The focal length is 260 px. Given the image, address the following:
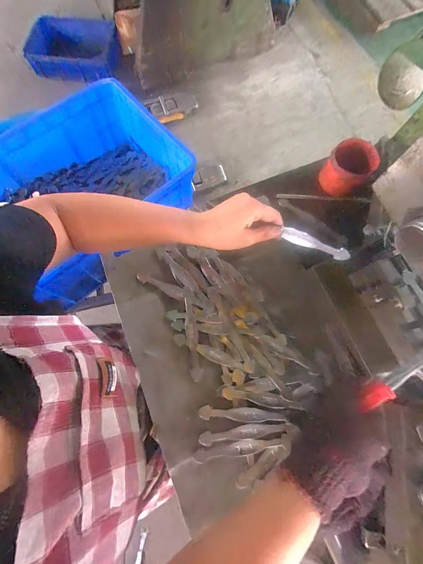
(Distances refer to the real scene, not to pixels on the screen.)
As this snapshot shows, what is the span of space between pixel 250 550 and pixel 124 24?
6.665ft

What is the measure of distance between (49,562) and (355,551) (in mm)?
398

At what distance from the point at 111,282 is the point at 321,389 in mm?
381

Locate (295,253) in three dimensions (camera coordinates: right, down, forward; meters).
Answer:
(0.146, -0.049, 0.467)

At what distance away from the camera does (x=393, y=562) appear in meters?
0.355

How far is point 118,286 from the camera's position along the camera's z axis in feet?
1.469

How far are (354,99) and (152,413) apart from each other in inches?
78.68

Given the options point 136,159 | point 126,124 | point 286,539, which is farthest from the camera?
point 136,159

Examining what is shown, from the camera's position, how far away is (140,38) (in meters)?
1.469

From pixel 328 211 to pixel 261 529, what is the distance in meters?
0.498

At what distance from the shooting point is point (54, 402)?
0.214 meters

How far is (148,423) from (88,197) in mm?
371

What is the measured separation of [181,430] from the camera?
39.0 centimetres

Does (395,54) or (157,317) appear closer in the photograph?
(157,317)

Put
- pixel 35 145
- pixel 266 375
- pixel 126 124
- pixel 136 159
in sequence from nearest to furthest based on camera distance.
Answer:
pixel 266 375 → pixel 35 145 → pixel 126 124 → pixel 136 159

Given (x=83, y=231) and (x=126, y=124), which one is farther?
(x=126, y=124)

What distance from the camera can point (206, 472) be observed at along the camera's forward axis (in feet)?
1.284

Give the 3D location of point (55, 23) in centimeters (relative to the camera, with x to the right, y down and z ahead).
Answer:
(-83.2, -137.7, 135.4)

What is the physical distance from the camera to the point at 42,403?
0.664 feet

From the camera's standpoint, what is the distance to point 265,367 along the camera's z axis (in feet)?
1.399

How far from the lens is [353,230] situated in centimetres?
53.6

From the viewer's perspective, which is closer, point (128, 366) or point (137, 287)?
point (128, 366)

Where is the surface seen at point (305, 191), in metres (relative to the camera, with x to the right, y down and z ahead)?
(0.181, -0.174, 0.515)
